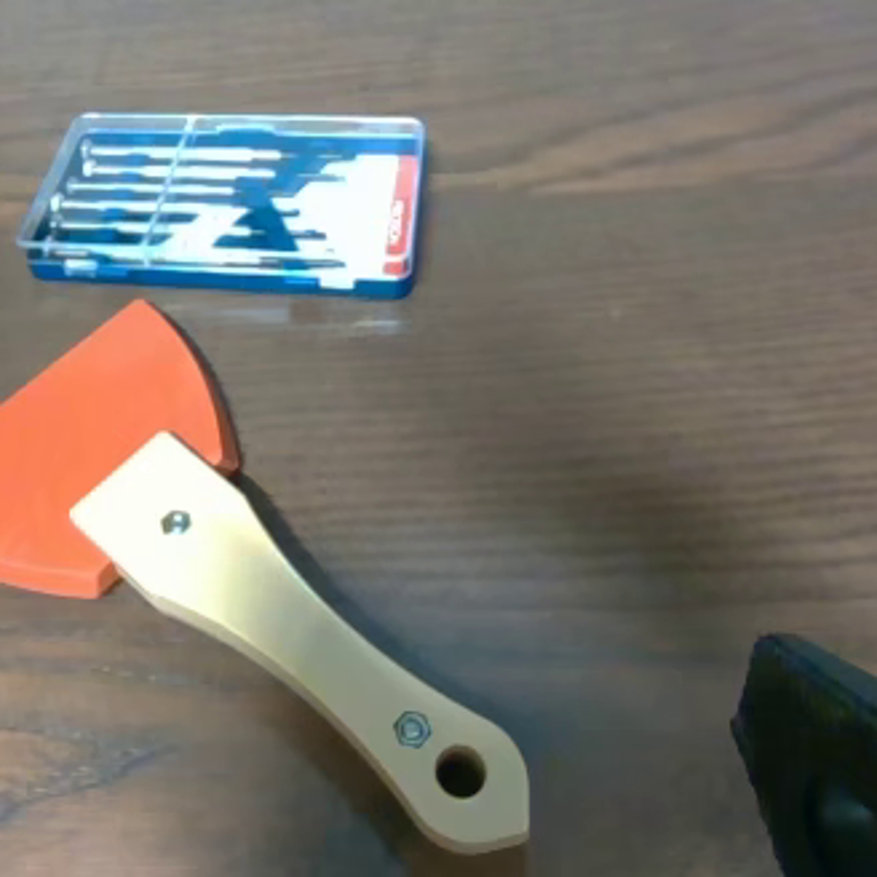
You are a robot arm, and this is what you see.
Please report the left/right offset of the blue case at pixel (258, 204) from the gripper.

Left 22 mm

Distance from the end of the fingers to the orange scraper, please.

~152 mm

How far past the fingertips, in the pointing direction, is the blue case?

~221 mm

